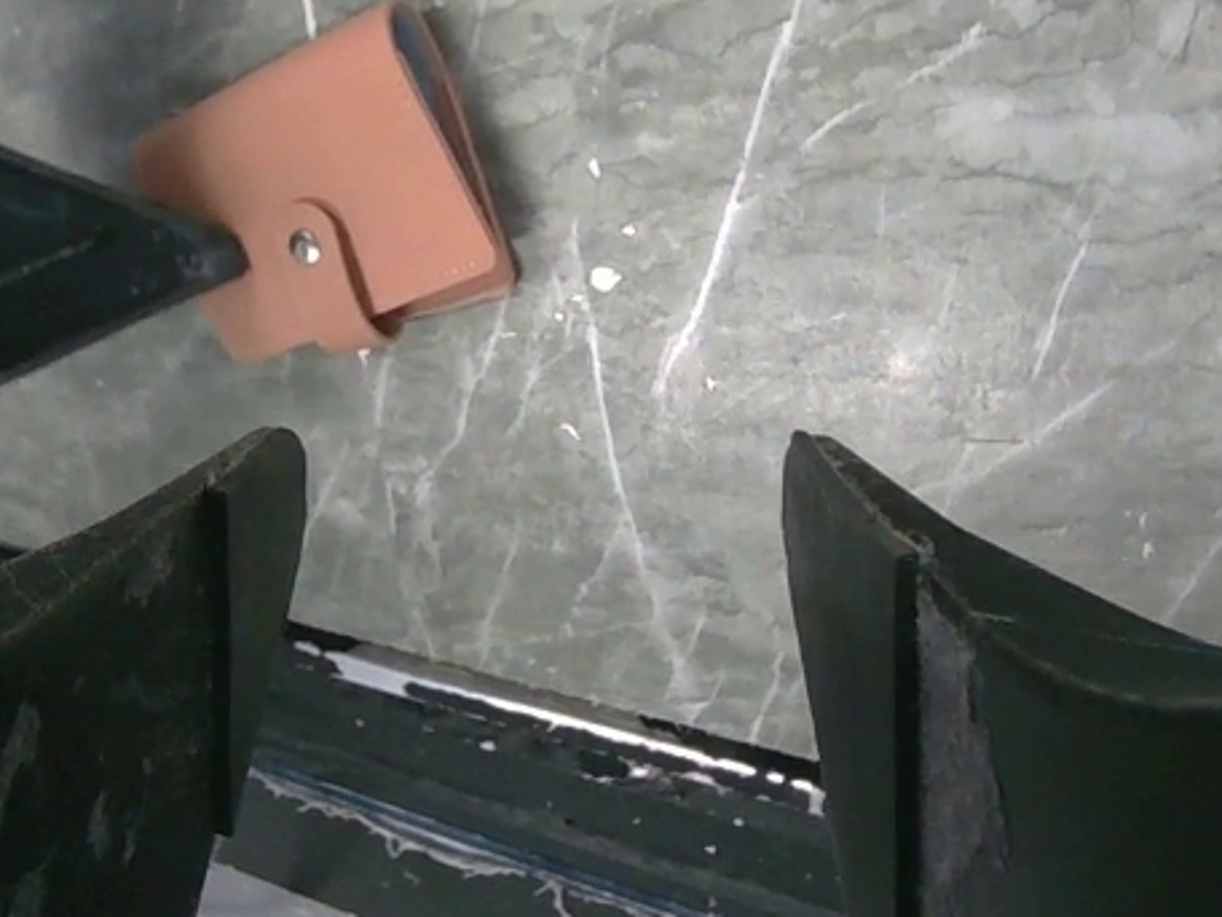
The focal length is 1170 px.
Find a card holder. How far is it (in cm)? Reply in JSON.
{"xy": [325, 156], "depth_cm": 30.4}
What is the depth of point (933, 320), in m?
0.262
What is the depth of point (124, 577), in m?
0.099
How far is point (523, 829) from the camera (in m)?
0.380
